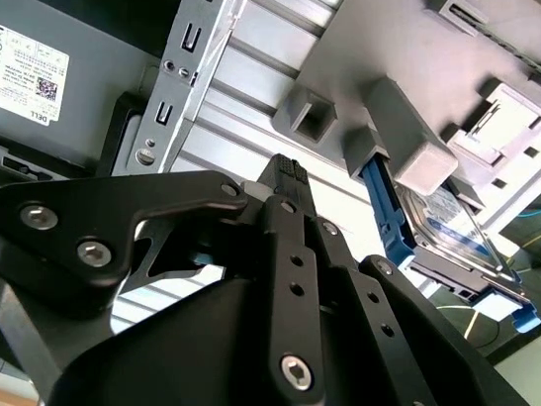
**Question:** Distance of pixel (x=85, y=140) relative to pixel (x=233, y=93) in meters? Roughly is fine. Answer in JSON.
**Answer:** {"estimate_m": 0.17}

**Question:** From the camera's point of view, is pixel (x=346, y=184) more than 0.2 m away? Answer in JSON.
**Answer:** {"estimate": true}

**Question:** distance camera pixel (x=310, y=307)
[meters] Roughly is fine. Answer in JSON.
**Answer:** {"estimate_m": 0.08}

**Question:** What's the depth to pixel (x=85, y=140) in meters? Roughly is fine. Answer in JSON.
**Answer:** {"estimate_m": 0.21}

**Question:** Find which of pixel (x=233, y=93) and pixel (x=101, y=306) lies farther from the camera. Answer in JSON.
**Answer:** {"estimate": "pixel (x=233, y=93)"}

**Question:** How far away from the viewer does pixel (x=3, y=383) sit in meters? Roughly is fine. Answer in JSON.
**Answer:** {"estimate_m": 0.86}

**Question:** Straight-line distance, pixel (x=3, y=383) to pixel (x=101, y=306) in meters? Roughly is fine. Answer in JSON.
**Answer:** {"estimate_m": 1.05}

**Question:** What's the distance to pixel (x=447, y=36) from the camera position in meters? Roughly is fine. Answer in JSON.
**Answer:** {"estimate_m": 0.32}

